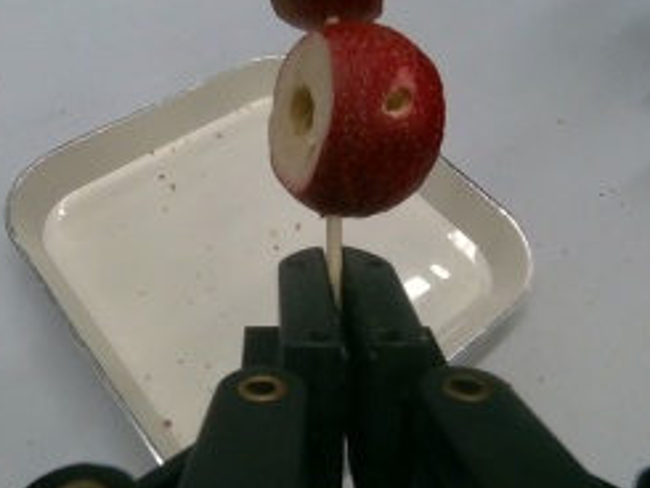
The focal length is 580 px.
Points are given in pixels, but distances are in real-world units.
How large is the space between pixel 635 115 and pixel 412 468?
0.901 feet

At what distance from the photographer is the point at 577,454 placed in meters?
0.192

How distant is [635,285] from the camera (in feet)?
0.772

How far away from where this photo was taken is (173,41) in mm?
283

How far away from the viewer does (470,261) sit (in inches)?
8.93

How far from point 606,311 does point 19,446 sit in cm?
21.0

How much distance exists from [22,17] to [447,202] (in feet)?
0.742

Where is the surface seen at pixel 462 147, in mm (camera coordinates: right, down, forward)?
(61, -43, 267)

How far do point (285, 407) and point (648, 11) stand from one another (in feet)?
1.221

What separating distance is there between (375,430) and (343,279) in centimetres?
2.8

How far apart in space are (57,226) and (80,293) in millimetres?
31

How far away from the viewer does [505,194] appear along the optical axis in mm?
253

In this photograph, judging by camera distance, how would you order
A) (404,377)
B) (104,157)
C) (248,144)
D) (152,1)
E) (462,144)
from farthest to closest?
1. (152,1)
2. (462,144)
3. (248,144)
4. (104,157)
5. (404,377)

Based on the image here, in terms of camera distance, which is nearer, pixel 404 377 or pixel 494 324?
pixel 404 377

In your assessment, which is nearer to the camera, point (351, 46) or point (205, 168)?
point (351, 46)

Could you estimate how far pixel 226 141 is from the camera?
245 mm

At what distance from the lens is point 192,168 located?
0.233 m

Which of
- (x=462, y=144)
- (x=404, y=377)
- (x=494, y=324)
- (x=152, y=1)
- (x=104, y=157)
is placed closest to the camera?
(x=404, y=377)

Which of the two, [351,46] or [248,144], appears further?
[248,144]

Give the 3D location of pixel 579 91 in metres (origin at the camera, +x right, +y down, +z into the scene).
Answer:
(0.125, -0.075, 0.300)

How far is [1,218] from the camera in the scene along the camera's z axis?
0.211m

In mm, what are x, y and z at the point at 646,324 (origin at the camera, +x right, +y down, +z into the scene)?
(119, 30, 225)

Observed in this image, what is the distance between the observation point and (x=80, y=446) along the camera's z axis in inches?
6.65
